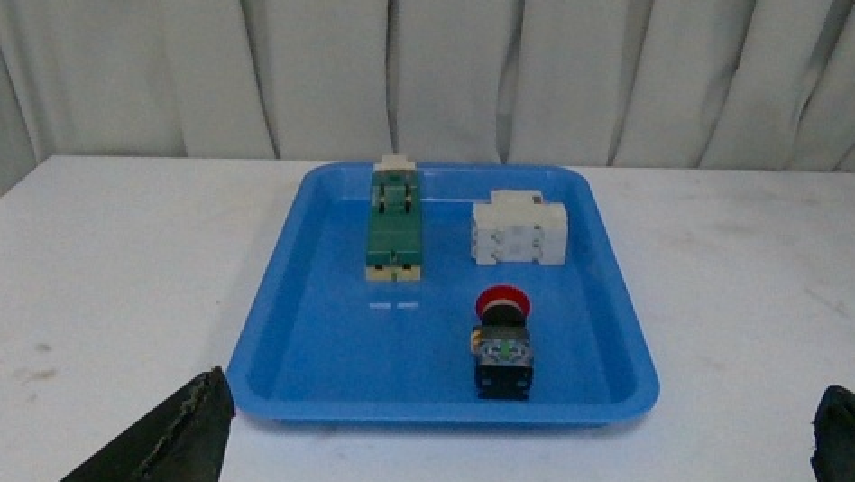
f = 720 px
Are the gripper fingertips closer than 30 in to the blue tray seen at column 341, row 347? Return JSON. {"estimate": true}
